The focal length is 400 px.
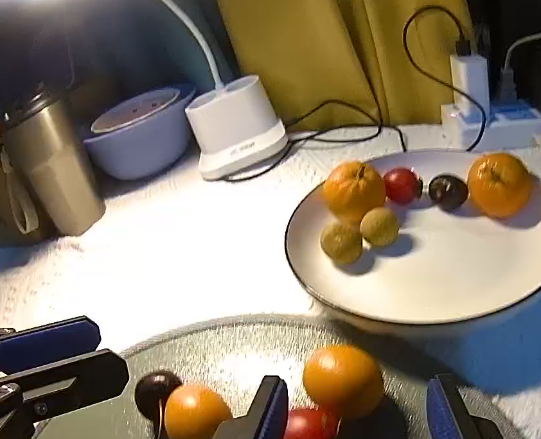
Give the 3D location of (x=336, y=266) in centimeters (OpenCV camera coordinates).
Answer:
(4.2, 2.9, 24.8)

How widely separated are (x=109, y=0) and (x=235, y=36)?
221 millimetres

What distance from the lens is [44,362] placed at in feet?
0.52

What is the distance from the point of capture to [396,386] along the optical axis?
0.17 m

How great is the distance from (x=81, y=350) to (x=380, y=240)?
0.18 metres

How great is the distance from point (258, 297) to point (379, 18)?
29.9cm

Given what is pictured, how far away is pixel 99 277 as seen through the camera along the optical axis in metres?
0.33

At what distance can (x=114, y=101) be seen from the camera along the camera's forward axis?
0.54m

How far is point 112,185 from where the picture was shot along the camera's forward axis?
0.51 metres

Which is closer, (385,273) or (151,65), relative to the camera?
(385,273)

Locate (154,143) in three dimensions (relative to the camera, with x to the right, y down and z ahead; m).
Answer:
(-0.137, -0.090, 0.444)

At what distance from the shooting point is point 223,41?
0.45m

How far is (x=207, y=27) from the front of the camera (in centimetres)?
41.8

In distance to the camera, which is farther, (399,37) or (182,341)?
(399,37)

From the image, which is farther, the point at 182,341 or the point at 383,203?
the point at 383,203

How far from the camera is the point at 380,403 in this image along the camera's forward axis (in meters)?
0.16

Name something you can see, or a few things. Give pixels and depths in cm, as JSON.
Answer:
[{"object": "grey-green round tray", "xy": [208, 339], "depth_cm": 23.4}, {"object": "steel tumbler", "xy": [54, 163], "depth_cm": 37.2}, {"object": "lilac bowl", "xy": [137, 140], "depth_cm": 42.8}, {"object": "dark cherry", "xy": [156, 389], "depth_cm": 18.4}, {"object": "white plate", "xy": [465, 272], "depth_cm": 21.0}]

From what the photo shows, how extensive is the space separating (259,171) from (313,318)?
21.8cm
